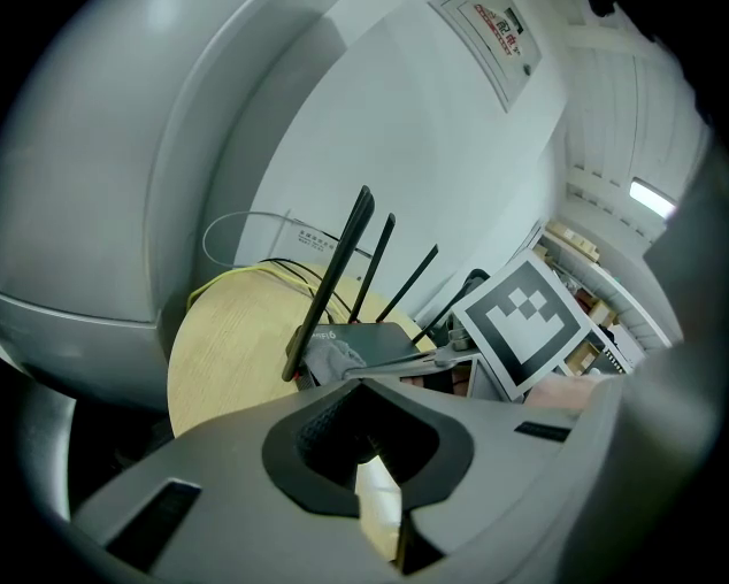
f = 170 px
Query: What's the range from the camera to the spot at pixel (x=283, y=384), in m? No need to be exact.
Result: ~0.18 m
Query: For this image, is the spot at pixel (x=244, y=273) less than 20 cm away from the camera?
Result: No
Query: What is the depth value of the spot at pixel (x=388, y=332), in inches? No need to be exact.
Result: ~13 in
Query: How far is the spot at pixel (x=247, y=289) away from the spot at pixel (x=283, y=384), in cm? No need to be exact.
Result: ~17 cm
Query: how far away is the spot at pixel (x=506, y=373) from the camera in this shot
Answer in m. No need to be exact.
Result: ~0.07 m
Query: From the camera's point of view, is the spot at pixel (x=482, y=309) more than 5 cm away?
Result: Yes
